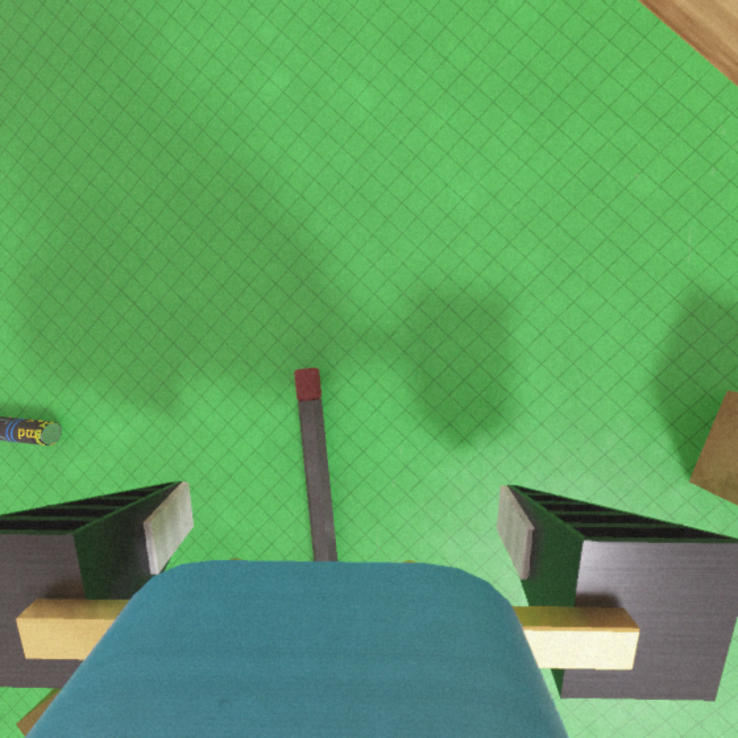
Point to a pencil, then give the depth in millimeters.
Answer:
[315, 464], 151 millimeters

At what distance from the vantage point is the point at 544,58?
142mm

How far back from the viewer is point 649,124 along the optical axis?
13.9cm

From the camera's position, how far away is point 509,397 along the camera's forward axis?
0.493 ft

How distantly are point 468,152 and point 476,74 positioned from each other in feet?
0.094

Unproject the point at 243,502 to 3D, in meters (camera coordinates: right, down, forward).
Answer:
(-0.055, 0.058, 0.166)

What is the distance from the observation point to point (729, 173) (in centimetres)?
13.7

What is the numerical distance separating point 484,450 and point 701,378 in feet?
0.273

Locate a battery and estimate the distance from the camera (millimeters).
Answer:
(29, 431), 165 millimeters

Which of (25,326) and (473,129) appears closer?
(473,129)

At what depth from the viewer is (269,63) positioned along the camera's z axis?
0.154 meters

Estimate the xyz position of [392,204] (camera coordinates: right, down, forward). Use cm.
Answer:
(0.9, -6.5, 15.2)

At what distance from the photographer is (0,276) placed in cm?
17.4

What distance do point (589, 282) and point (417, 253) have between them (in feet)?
0.217

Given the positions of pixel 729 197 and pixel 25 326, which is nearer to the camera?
pixel 729 197

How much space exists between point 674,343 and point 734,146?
0.072 metres

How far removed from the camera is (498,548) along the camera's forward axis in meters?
0.154

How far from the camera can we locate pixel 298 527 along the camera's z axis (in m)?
0.164

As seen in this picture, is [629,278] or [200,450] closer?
[629,278]
